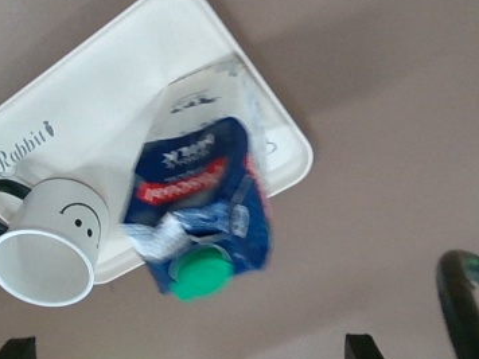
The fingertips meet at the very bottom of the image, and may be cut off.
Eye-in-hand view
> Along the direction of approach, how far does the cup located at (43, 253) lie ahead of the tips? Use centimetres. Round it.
35 centimetres.
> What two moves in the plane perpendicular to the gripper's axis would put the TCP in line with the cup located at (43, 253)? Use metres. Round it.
Left: 0.17 metres; down: 0.08 metres.
